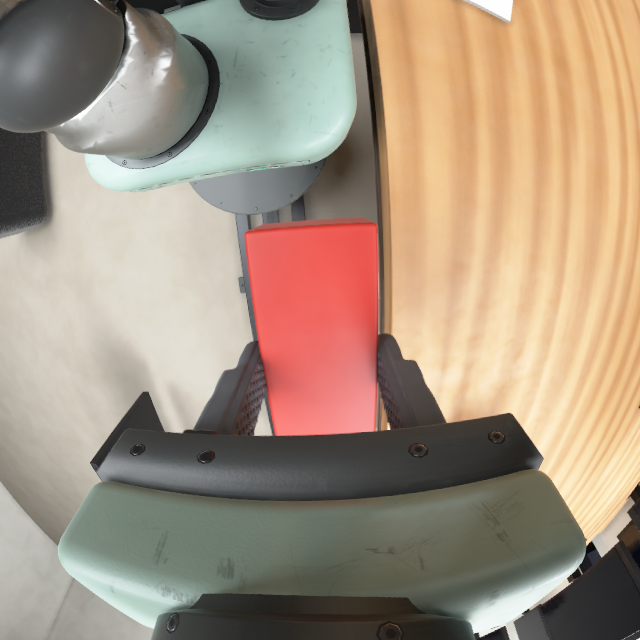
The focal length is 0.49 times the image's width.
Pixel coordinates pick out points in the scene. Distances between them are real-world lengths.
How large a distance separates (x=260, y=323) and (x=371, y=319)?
49mm

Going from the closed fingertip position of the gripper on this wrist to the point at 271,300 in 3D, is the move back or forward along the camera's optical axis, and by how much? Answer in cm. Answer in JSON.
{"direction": "back", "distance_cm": 3.0}

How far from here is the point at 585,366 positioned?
40.1 cm

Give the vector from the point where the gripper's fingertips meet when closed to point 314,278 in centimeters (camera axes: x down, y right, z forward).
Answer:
(-3.5, -0.3, -3.4)

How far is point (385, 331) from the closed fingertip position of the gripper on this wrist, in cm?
27.0

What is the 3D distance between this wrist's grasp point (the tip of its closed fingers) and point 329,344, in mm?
24

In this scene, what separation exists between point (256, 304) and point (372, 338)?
53mm

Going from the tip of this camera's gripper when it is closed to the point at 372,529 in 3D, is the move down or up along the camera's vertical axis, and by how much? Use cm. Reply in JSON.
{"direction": "down", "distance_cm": 2.0}

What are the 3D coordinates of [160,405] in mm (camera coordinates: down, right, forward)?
(413, -771, 1342)

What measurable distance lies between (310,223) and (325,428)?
4.07 inches

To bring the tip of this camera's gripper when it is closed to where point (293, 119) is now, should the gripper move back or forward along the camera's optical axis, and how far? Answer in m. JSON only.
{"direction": "forward", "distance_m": 0.097}

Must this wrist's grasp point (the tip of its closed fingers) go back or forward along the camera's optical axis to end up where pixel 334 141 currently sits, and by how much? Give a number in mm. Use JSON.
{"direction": "forward", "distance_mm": 114}

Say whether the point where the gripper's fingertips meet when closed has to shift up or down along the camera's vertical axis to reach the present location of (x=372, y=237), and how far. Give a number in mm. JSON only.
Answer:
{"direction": "up", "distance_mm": 51}

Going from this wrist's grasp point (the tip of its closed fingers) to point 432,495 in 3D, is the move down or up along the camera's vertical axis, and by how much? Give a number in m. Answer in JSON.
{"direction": "down", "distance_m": 0.017}

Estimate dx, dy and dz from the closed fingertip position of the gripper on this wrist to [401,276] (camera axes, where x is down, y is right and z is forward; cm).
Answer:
(-6.8, 9.3, 18.7)

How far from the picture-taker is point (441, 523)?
0.046 m

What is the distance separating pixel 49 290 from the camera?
1.120 m

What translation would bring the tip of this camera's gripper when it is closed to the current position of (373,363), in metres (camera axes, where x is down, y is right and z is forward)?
(0.002, 0.025, -0.019)

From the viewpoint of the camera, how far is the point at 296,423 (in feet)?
0.518

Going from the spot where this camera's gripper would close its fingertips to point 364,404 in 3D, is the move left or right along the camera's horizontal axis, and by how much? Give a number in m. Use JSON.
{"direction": "right", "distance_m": 0.022}
